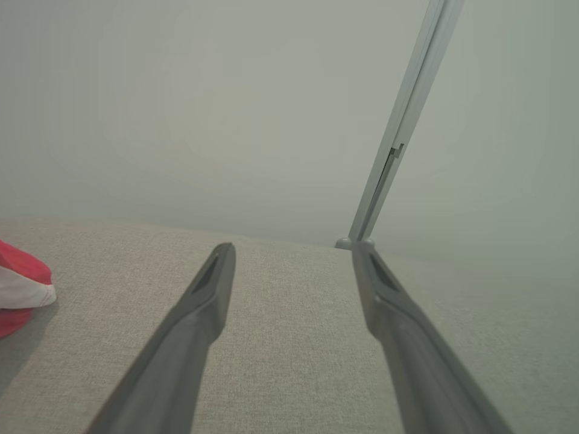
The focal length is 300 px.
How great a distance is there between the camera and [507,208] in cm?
78.8

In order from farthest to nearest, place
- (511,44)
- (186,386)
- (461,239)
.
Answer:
1. (461,239)
2. (511,44)
3. (186,386)

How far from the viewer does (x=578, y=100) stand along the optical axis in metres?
0.662

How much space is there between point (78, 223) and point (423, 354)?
46.2cm

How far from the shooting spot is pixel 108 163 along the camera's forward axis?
64.2 cm

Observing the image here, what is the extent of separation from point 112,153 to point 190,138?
166 mm

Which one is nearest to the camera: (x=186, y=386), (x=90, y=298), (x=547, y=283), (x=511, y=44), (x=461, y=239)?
(x=186, y=386)

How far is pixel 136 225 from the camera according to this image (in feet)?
1.409

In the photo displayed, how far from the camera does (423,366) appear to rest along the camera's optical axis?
5.9cm

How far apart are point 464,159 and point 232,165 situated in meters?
0.559

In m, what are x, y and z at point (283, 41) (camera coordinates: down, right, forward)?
(-0.333, -0.011, 0.572)

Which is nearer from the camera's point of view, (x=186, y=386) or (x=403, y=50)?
(x=186, y=386)

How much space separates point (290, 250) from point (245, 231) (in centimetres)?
32.3

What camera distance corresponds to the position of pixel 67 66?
0.554 m

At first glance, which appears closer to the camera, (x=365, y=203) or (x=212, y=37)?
(x=212, y=37)

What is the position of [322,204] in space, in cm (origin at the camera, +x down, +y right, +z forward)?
(-3.1, 8.4, 73.6)

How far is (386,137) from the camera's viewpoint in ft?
2.219

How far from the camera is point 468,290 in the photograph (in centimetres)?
42.5

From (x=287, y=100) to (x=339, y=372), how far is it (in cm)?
53.0

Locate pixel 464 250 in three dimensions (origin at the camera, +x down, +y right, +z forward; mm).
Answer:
(98, 514, 845)

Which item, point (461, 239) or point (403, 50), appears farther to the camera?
point (461, 239)

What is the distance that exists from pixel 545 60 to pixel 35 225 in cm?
98.5

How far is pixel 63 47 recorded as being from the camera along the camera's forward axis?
541 mm
